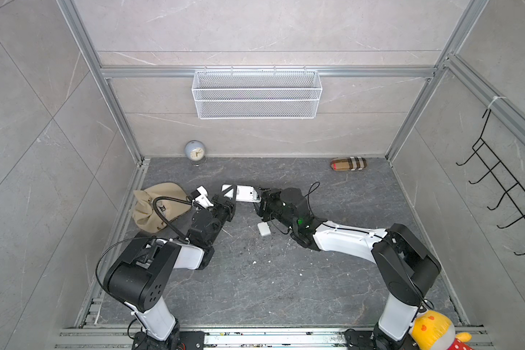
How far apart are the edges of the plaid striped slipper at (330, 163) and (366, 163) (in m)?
0.16
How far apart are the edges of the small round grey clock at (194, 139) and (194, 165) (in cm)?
12.2
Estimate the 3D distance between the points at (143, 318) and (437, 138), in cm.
110.3
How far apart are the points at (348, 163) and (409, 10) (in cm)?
57.4
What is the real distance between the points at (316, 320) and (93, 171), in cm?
89.0
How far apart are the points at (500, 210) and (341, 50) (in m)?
0.66
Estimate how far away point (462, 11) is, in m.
0.81
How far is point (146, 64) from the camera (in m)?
0.92
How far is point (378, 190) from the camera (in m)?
1.11
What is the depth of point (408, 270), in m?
0.48
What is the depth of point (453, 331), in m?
0.72
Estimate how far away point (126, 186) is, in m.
1.18
